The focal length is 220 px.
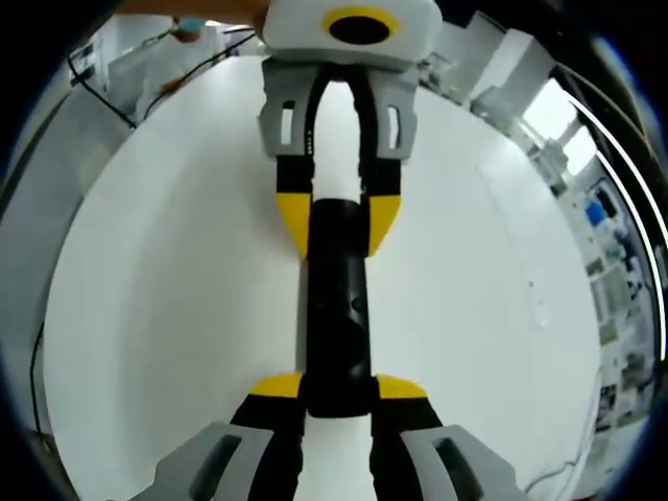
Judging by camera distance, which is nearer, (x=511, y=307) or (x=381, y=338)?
(x=381, y=338)

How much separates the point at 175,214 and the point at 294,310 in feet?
0.47

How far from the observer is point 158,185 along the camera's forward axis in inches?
6.70

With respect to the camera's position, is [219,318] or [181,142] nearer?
[219,318]

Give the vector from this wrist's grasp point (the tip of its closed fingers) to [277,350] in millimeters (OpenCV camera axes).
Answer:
(-53, 5, 17)

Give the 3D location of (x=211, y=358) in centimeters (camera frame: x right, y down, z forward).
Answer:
(-8.9, 6.7, 13.0)

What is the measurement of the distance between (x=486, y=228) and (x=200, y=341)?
352mm

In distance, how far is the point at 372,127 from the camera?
0.388 ft

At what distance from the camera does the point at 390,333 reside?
0.17m

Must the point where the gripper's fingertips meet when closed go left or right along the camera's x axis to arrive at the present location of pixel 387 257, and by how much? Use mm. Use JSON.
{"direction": "right", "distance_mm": 36}

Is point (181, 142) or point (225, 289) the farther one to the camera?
point (181, 142)

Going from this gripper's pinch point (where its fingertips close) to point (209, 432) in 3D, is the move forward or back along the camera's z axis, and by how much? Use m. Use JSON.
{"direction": "back", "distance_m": 0.079}

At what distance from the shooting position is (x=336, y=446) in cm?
12.5

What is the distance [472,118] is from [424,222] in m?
0.62

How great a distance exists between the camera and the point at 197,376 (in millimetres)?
122

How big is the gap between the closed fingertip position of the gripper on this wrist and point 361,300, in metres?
0.04

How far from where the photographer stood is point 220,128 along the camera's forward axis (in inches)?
8.76

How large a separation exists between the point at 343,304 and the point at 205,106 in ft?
1.21

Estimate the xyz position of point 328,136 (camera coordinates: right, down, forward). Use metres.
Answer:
(-0.010, -0.167, 0.252)

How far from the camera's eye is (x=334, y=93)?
1.052 ft

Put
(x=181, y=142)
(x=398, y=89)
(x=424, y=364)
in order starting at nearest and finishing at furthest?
(x=398, y=89), (x=424, y=364), (x=181, y=142)

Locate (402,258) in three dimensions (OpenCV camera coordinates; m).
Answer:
(0.062, -0.006, 0.199)

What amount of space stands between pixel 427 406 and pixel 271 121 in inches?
6.57

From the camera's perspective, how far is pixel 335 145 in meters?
0.24

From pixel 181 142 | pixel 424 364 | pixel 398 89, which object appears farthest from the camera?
pixel 181 142

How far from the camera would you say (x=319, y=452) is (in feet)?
0.40

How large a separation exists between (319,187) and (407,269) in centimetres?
11.7
